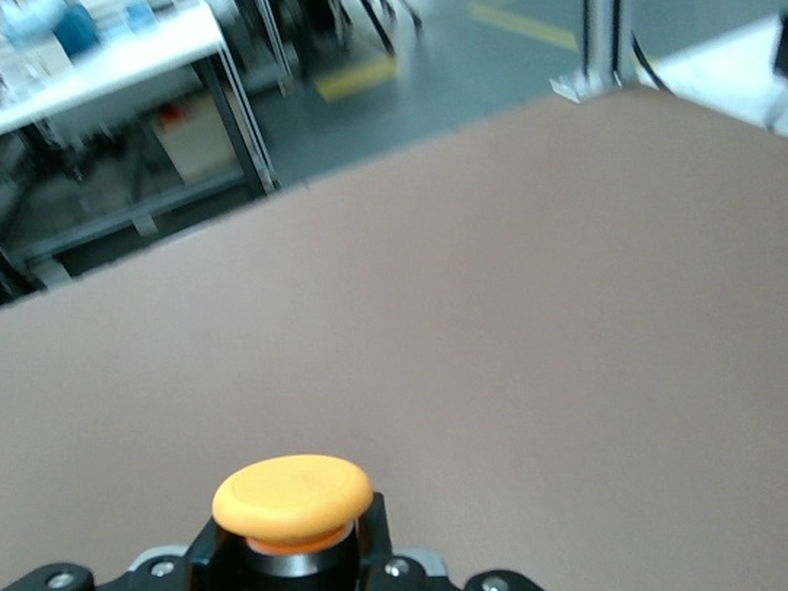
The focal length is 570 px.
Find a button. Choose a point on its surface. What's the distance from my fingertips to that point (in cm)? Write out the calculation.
Where the fingertips would meet: at (301, 545), depth ≈ 16.4 cm
Button: at (293, 524), depth ≈ 11.7 cm
Ahead = object depth - fingertip depth = 11.7 - 16.4 = -4.7 cm
Right of the fingertips ≈ 0.1 cm
Down from the fingertips ≈ -2.2 cm
Total distance = √(ahead² + right² + down²) = √((-4.7)² + 0.1² + (-2.2)²) = 5.2 cm
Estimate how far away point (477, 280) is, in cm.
41.6
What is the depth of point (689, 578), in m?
0.238
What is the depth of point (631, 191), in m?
0.441
